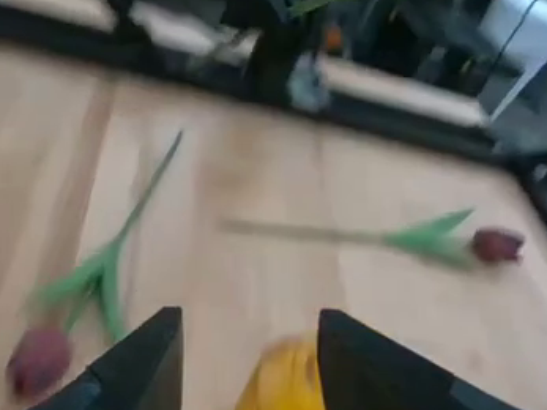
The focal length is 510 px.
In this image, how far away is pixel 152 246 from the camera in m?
0.418

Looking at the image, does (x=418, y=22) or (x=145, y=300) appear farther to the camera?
(x=418, y=22)

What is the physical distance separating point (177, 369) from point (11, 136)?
438 mm

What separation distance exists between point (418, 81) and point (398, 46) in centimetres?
16.9

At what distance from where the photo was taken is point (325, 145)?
2.069 ft

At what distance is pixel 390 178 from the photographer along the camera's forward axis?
0.629 metres

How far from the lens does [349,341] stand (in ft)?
0.290

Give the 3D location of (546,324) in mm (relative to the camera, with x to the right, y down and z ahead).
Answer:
(267, 119, 536)

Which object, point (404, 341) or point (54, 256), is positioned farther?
point (404, 341)

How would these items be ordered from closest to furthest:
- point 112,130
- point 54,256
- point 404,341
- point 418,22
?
point 54,256 → point 404,341 → point 112,130 → point 418,22

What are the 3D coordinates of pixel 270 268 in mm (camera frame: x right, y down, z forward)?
(-4, 57, 451)

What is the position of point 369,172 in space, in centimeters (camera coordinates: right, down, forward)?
(11.0, -3.7, 62.1)

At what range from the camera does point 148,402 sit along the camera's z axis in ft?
0.213

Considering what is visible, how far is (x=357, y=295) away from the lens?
1.530ft

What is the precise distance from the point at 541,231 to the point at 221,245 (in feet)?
1.398

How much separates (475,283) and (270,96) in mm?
310

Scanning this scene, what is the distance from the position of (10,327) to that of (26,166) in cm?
16.6

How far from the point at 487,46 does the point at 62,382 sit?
93.27 inches

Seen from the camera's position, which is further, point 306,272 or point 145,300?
point 306,272

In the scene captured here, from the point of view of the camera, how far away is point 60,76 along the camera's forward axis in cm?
54.2

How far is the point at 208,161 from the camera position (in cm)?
52.8

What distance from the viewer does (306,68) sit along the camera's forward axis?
675mm

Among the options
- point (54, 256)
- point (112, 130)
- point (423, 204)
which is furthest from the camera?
point (423, 204)
